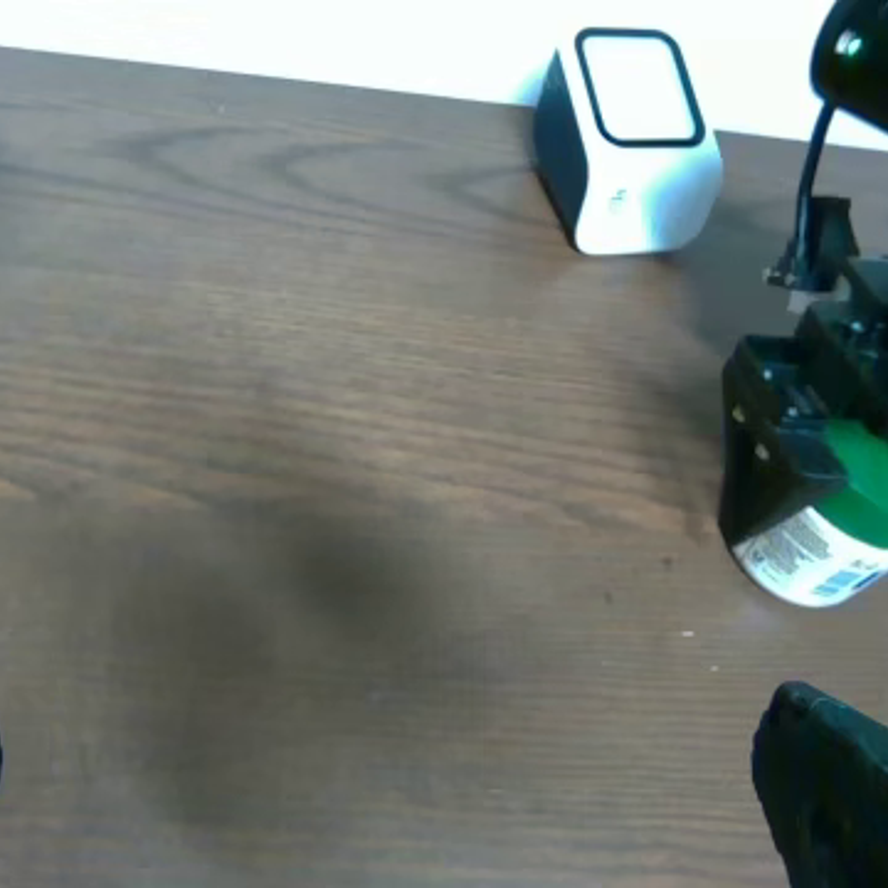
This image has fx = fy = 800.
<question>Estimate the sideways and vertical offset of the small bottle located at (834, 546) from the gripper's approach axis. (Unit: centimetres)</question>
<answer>right 19.2, down 11.1</answer>
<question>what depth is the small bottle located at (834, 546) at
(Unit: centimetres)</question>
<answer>33.0</answer>
